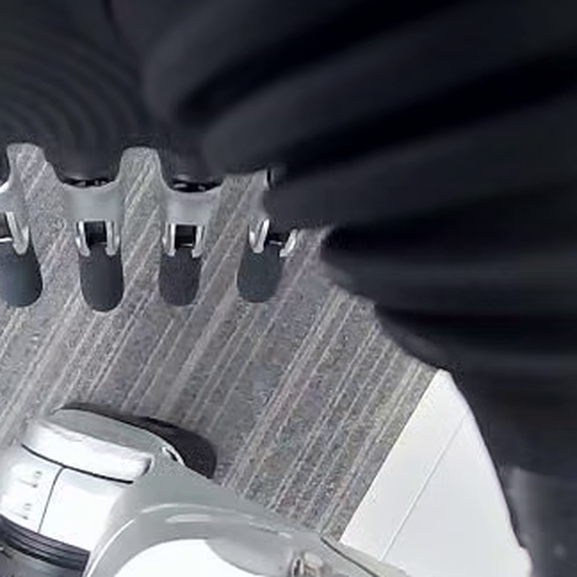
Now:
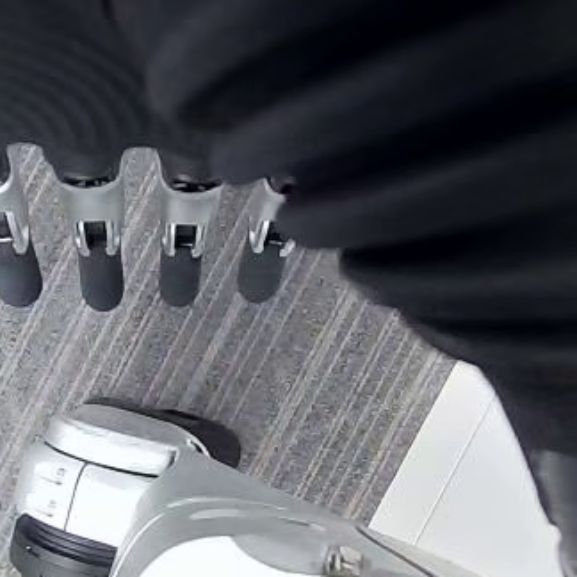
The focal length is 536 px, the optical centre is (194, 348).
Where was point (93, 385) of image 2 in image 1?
[72, 390]
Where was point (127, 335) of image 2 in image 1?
[108, 342]
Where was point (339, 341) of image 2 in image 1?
[317, 356]
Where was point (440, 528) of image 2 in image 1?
[408, 544]
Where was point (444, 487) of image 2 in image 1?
[414, 503]
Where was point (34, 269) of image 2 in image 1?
on the gripper
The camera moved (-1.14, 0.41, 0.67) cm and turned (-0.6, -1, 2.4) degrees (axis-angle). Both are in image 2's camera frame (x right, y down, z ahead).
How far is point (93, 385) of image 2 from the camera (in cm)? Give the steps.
In image 1: (72, 390)
Lens distortion: small
Corrected for the turn = (72, 390) rotated by (0.6, 1, -2.4) degrees = (84, 389)
Disparity in x = 84 - 93 = -9 px, too small to triangulate
Estimated depth ≈ 56.6 cm
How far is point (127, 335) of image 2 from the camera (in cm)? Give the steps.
In image 1: (108, 342)
Lens distortion: small
Corrected for the turn = (108, 342) rotated by (0.6, 1, -2.4) degrees = (117, 340)
Disparity in x = 117 - 127 = -10 px
Pixels from centre = 117 - 194 = -77 px
Depth = (focal length · move right - pixels from centre · move ahead) / disparity = (536 · (-1.14) - (-77) · 0.67) / (-10) = (-611.04 - (-51.59)) / (-10) = -559.45 / (-10) = 55.9 cm
